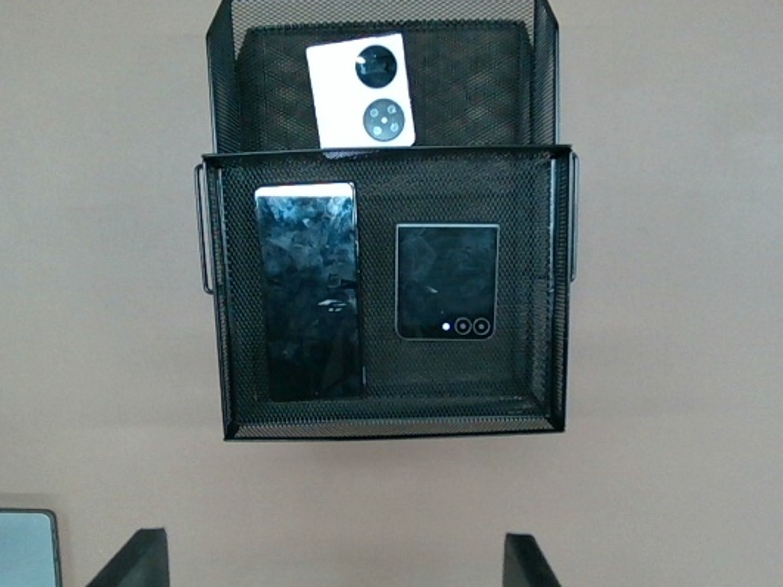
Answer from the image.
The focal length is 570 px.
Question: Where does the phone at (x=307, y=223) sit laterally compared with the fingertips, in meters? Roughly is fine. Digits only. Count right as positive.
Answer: -0.04

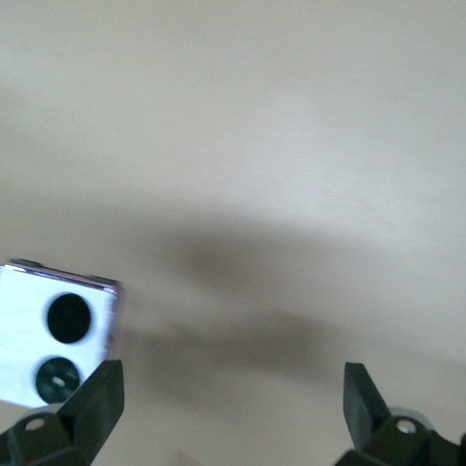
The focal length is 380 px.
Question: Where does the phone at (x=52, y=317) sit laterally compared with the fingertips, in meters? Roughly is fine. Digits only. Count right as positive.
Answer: -0.11

